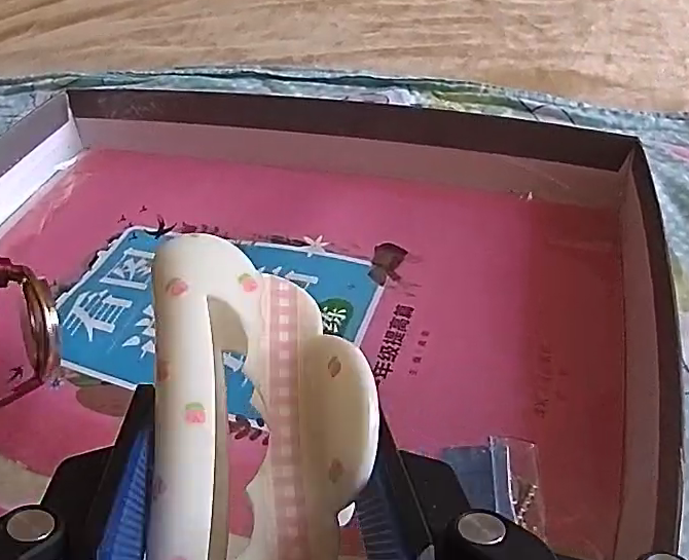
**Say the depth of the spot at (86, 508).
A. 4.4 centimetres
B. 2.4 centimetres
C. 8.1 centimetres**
C

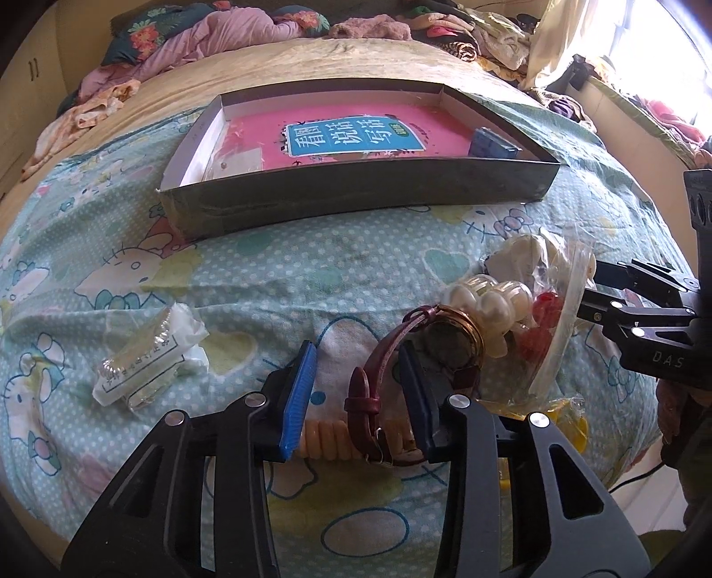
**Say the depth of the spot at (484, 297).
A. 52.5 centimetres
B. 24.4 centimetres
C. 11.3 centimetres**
C

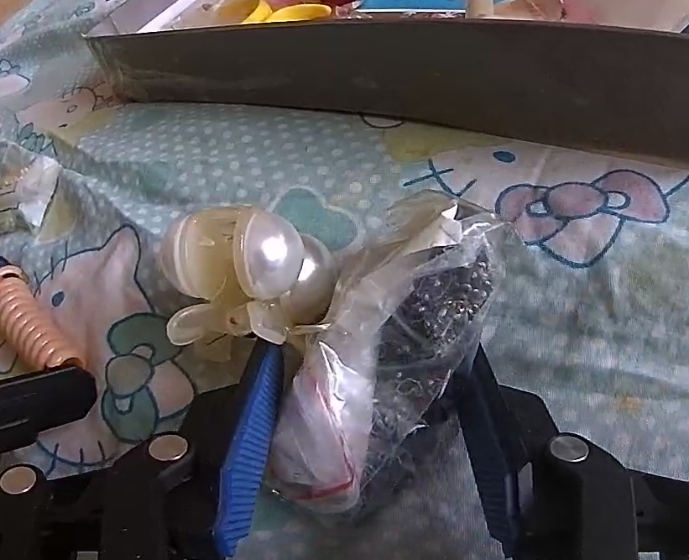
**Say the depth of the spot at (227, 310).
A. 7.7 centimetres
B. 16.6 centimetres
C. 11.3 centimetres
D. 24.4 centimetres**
C

